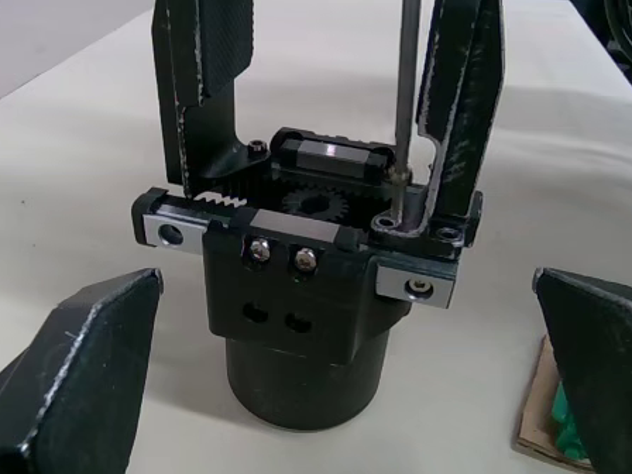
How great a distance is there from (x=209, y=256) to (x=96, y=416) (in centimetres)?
5.1

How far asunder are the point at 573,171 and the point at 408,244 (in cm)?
21.4

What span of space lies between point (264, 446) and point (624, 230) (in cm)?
19.2

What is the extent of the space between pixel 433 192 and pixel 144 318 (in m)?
0.060

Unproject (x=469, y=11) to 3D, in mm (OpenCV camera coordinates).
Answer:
(24, -36, 90)

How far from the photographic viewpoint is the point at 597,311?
0.273 ft

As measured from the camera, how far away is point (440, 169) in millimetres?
110

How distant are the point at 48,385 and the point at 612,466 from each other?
75 millimetres

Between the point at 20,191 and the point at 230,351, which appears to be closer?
the point at 230,351

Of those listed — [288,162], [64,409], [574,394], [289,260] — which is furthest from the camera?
[288,162]

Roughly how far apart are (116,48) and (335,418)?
13.75 inches

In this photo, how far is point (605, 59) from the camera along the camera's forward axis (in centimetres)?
45.1

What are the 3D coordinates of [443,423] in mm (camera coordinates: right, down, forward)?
(37, 54, 161)

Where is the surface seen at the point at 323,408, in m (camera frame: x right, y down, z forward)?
(0.002, 0.046, 0.150)

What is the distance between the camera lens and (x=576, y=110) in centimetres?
36.1

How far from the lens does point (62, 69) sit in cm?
36.8

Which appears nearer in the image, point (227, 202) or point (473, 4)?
point (473, 4)

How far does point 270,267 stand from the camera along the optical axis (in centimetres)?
11.5

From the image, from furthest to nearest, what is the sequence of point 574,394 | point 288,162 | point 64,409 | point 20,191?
1. point 20,191
2. point 288,162
3. point 574,394
4. point 64,409

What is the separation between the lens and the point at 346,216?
133mm

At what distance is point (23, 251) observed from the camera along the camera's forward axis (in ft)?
0.693

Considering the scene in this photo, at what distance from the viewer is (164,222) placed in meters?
0.128

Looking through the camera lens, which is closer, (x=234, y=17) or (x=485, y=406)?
(x=234, y=17)
